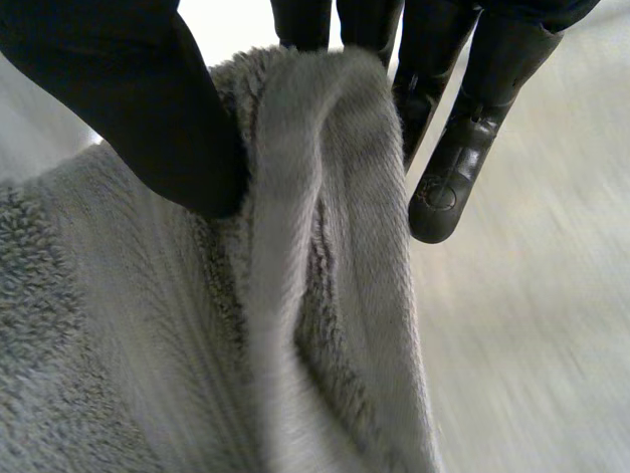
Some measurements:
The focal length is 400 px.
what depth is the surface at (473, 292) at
approximately 60.5 cm

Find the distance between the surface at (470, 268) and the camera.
approximately 62.4 cm

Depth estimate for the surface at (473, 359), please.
approximately 56.1 cm

